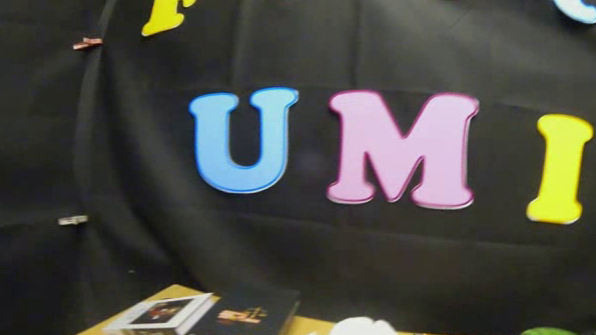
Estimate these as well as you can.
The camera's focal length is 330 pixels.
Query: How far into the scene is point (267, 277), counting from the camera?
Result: 87.5 centimetres
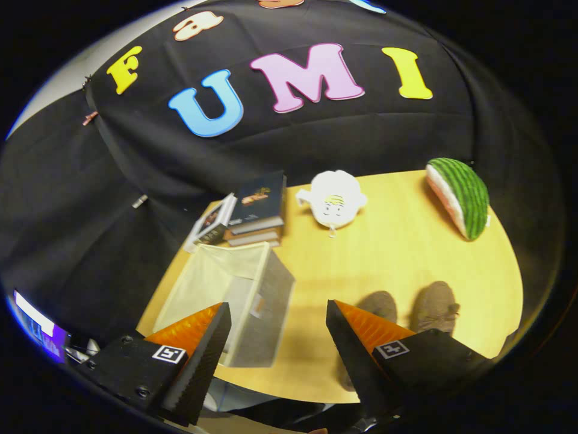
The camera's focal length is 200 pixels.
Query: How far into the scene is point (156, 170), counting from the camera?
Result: 87.4 centimetres
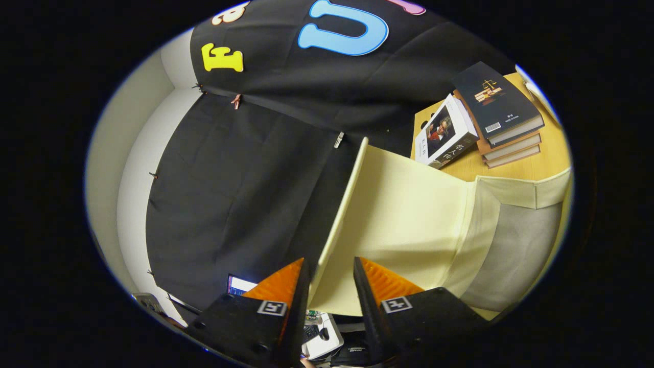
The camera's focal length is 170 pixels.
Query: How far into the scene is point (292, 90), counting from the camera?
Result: 72.0 centimetres
